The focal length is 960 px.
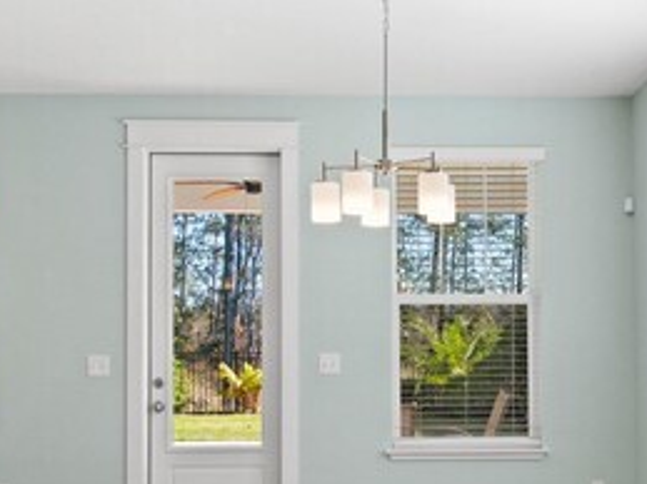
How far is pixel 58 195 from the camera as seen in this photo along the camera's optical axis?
220 inches

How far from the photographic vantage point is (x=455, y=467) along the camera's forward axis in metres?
5.32

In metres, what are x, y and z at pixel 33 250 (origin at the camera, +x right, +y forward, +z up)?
(-1.62, 5.57, -0.06)

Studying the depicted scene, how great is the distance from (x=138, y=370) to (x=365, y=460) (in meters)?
1.37

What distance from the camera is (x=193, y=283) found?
18.3 ft

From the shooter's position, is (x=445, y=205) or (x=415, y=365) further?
(x=415, y=365)

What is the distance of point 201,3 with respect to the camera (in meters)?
4.14

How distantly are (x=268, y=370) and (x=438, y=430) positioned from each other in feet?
3.40

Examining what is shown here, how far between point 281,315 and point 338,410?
630 millimetres

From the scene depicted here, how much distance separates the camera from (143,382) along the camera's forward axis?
5437 mm

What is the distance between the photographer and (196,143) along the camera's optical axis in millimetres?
5575

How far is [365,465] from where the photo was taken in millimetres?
5345

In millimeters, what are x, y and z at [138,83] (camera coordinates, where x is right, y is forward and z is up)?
(-995, 5416, 856)

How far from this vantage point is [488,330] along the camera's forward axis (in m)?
5.47

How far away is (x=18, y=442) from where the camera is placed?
5.46 metres

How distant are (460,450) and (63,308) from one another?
2383 millimetres

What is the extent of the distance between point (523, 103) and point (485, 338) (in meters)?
1.38

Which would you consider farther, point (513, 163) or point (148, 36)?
point (513, 163)

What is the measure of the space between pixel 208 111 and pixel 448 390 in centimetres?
211

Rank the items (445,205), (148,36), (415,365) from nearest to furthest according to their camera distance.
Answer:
(445,205), (148,36), (415,365)

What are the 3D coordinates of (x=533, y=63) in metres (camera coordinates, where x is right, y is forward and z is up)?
(1.07, 4.86, 0.91)

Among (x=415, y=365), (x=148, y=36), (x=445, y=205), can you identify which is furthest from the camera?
(x=415, y=365)
